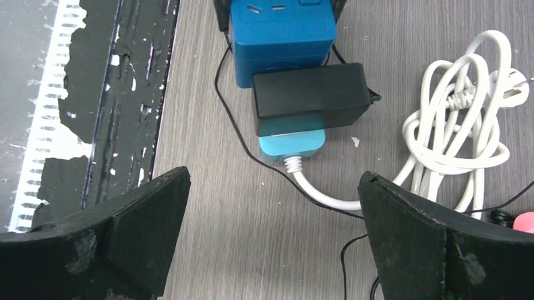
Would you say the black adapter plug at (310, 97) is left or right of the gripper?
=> Right!
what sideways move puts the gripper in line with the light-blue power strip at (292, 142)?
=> It comes to 0.5 inches to the right.
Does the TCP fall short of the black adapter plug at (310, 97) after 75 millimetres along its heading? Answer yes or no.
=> no
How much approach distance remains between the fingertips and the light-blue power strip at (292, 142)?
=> 2.0 inches from the fingertips.
